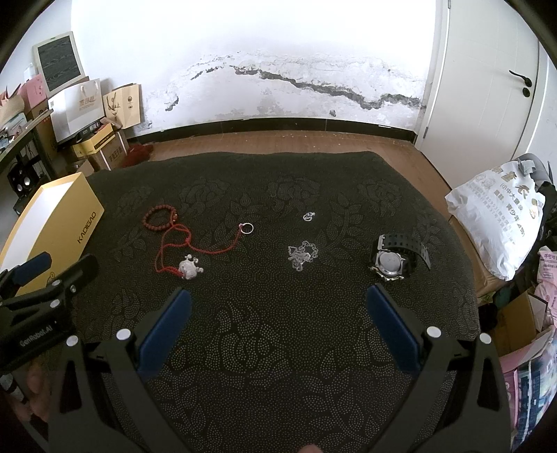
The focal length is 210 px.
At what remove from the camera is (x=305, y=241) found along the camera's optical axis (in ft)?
0.97

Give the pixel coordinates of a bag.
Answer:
[494, 223]

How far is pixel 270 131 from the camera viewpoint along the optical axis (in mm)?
1500

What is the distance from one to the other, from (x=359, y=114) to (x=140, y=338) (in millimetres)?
1733

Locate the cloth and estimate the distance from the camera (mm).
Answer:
[278,348], 204 mm

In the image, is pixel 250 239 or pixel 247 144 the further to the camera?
pixel 247 144

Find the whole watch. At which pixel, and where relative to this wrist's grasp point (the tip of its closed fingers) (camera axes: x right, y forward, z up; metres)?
(393, 260), offset (0.150, 0.124, -0.005)

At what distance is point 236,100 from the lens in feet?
4.30

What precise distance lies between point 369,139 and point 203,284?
64.12 inches

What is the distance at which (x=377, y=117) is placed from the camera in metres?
1.38

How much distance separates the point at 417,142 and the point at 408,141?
95 mm

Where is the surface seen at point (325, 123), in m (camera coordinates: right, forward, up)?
(0.348, 1.453, 0.795)

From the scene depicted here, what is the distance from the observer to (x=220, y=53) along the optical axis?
102.8cm

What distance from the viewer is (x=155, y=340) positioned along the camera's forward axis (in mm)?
67

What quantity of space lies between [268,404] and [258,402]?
0.40 inches

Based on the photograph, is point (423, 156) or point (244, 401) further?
point (423, 156)

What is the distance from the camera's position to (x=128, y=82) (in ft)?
3.41

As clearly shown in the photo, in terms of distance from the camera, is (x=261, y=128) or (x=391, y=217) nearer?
(x=391, y=217)

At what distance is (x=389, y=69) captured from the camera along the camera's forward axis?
1069 mm

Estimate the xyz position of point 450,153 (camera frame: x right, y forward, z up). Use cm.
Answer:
(117.5, 104.4, 51.8)
